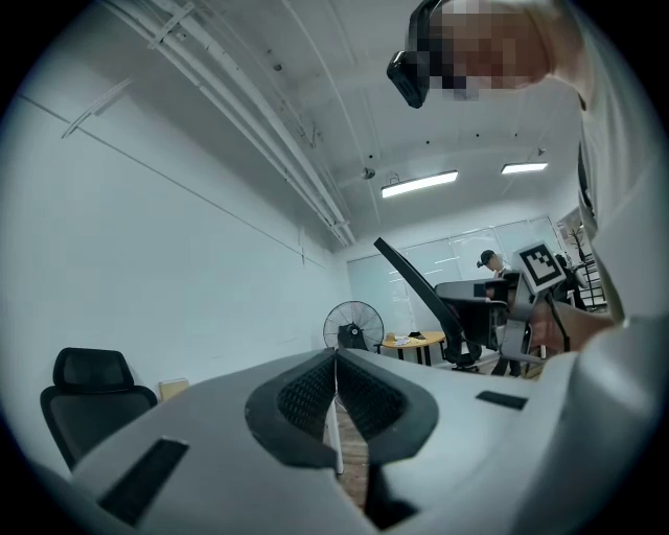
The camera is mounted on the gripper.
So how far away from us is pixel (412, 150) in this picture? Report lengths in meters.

2.30 metres

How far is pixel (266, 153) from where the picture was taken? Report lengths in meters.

1.22 metres

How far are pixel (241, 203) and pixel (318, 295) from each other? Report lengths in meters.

1.62 metres

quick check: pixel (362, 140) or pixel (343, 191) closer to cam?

Pixel (362, 140)

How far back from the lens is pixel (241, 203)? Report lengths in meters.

1.34 metres

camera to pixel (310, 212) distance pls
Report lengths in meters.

2.95 metres

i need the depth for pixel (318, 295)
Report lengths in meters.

2.38 metres

